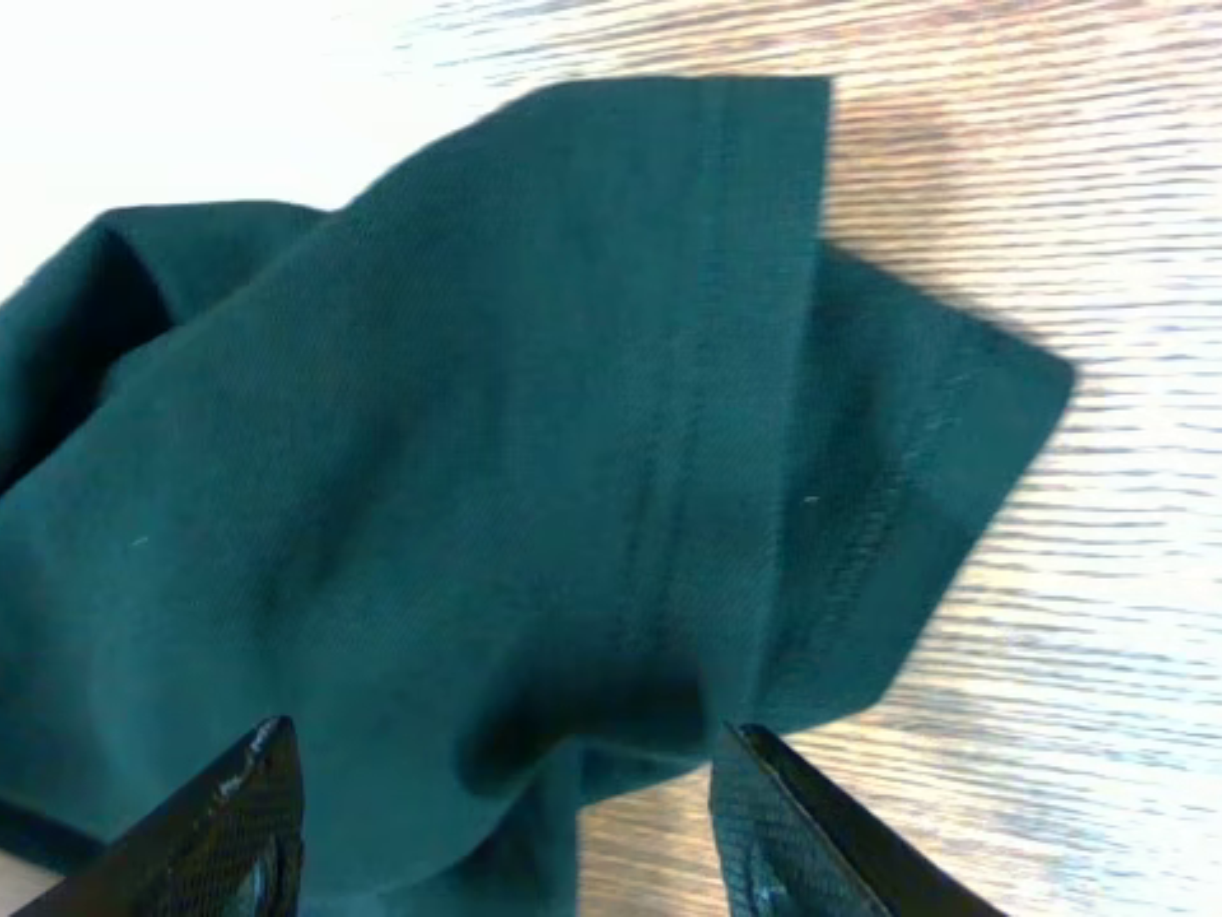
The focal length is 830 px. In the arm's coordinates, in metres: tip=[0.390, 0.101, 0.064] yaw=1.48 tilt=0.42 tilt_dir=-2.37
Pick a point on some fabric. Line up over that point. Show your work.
Fabric: at (492, 469)
Where the gripper would land: (614, 627)
Error right in the picture ≈ -0.019 m
Error up in the picture ≈ 0.026 m
Picture right, in the arm's axes = (cos(yaw), sin(yaw)) = (cos(1.48), sin(1.48)) = (0.091, 0.996)
Picture up, in the arm's axes = (-sin(yaw), cos(yaw)) = (-0.996, 0.091)
Move = error right × picture right + error up × picture up = -0.019 × (0.091, 0.996) + 0.026 × (-0.996, 0.091) = (-0.028, -0.017) m
Target = tip + move = (0.390, 0.101) + (-0.028, -0.017) = (0.362, 0.084) m
Length of the move = √((-0.028)² + (-0.017)²) = 0.033 m
Lined up to begin with (within 0.02 m)? 0.033 ≥ 0.02, so no
